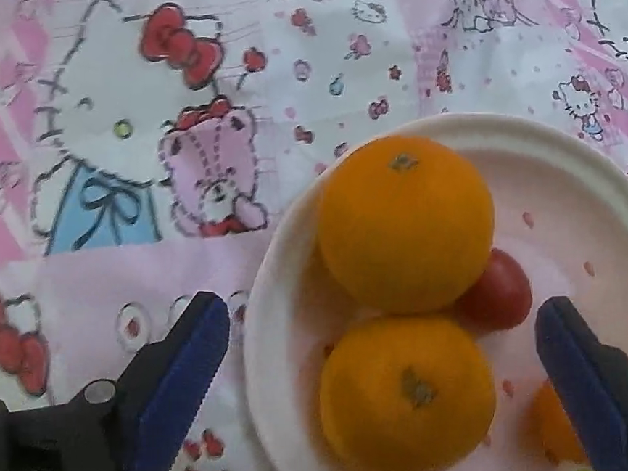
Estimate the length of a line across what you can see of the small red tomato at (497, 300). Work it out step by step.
Actual size ≈ 3.1 cm
Opposite edges: (477, 329), (521, 266)
Size in the image = √((521 - 477)² + (329 - 266)²) = 77 px
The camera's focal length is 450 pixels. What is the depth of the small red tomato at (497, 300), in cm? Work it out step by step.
Distance from the camera = focal length × actual size / size in the image = 450 × 3.1 / 77 = 18.1 cm
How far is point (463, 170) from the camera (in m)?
0.152
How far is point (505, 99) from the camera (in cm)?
22.2
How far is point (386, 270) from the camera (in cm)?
14.0
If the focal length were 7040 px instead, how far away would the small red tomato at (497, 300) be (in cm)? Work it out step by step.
Distance from the camera = focal length × actual size / size in the image = 7040 × 3.1 / 77 = 283.4 cm
